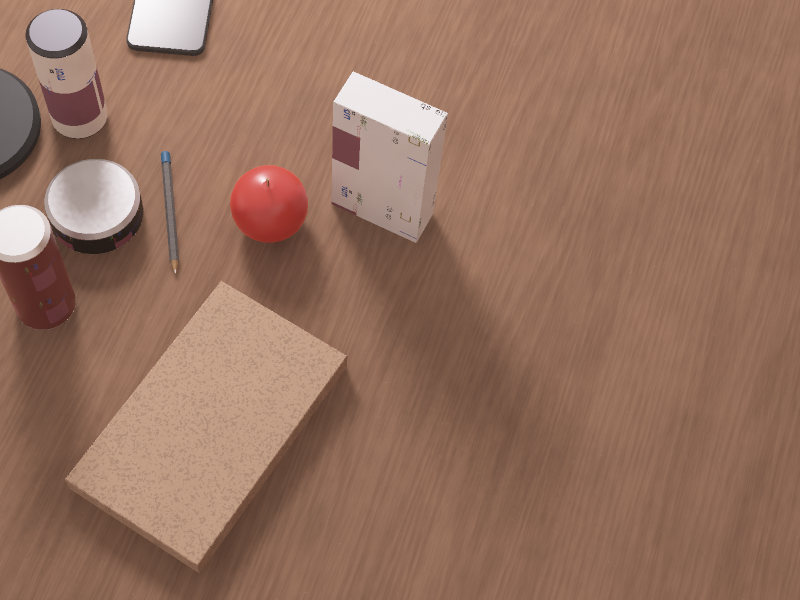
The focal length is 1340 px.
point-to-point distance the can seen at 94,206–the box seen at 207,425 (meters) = 0.233
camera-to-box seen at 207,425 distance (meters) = 1.127
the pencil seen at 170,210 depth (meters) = 1.236
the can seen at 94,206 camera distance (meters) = 1.203
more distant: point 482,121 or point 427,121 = point 482,121
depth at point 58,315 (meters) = 1.168
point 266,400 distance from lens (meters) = 1.140
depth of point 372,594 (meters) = 1.095
